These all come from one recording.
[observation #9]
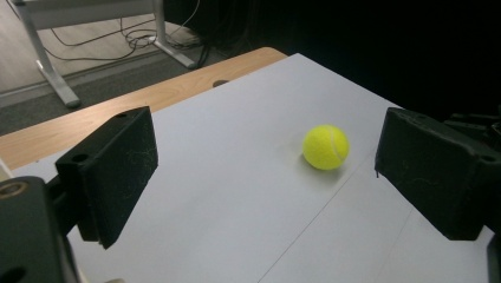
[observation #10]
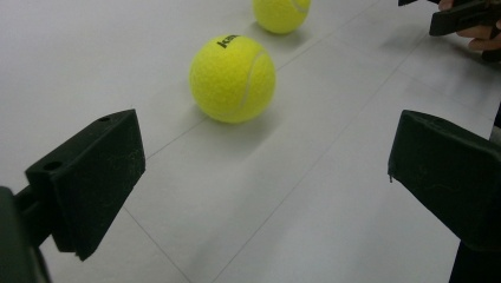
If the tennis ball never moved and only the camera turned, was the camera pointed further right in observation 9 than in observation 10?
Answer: No.
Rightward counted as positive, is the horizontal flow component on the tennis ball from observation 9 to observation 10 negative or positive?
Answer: Negative.
